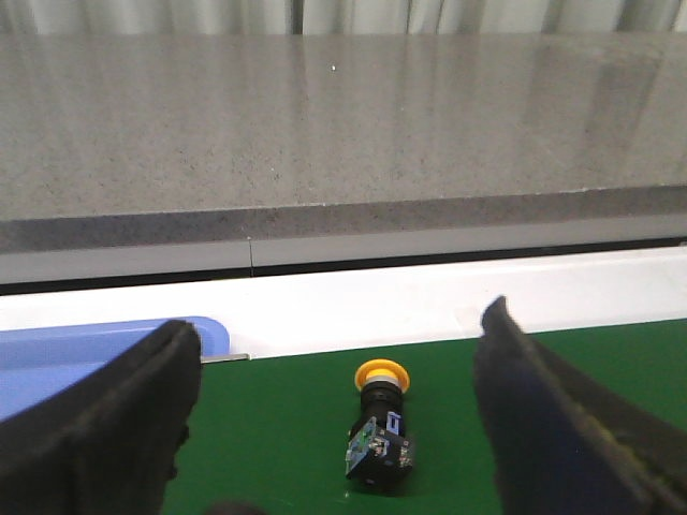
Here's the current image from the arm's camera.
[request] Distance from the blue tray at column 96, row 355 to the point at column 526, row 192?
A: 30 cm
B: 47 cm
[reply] B: 47 cm
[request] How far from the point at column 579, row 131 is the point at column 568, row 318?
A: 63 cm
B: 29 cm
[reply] B: 29 cm
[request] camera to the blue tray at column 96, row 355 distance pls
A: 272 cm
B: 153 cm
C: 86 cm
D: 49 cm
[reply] D: 49 cm
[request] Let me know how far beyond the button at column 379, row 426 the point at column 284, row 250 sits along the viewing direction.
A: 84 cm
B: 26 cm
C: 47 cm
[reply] B: 26 cm
